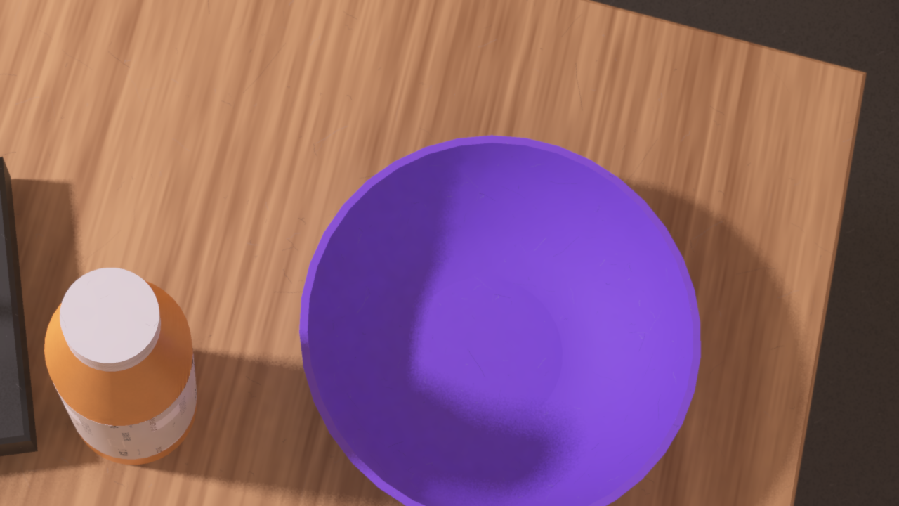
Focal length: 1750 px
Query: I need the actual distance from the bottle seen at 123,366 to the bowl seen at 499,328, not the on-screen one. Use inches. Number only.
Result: 7.9
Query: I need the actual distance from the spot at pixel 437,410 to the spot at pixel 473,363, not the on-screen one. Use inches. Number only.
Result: 0.9
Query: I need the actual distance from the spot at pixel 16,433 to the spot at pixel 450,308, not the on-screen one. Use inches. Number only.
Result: 6.9
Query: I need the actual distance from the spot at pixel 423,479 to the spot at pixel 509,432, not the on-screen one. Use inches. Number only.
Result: 1.8
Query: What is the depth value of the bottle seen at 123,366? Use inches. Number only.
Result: 21.3
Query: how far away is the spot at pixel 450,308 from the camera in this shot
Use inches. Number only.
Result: 27.6
